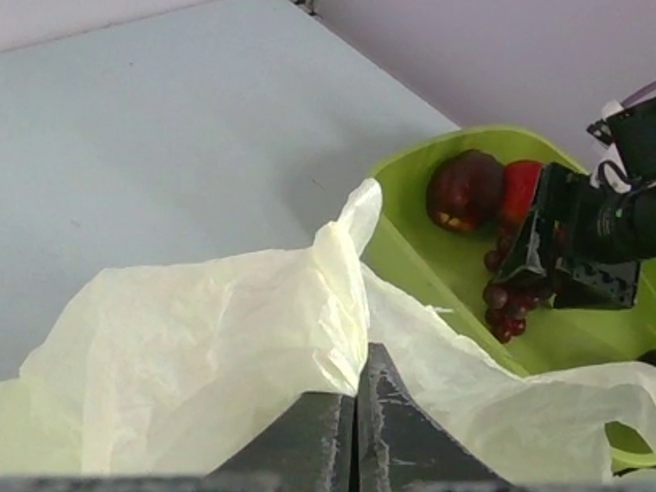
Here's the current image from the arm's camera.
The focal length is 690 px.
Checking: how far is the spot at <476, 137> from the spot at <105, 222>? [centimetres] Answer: Approx. 38.1 cm
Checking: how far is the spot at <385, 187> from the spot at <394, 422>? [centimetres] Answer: Approx. 58.4 cm
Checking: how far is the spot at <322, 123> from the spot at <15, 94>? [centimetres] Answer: Approx. 31.6 cm
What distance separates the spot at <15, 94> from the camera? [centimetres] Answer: Approx. 69.4 cm
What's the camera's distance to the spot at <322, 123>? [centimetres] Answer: Approx. 79.8 cm
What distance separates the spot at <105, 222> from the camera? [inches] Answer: Approx. 24.2 in
